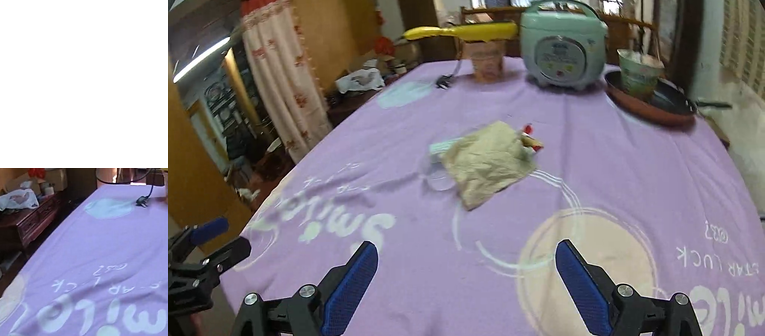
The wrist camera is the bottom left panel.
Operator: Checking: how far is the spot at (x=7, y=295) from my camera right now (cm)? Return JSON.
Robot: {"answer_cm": 32.1}
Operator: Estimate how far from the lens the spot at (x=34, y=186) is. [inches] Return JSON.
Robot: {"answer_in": 76.7}
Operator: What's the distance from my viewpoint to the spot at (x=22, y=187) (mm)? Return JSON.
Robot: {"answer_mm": 1859}
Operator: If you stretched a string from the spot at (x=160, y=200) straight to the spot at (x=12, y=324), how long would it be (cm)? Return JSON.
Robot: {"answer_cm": 59.0}
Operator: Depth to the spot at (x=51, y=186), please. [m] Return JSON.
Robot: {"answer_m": 2.189}
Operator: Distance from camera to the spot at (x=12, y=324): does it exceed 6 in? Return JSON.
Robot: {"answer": true}
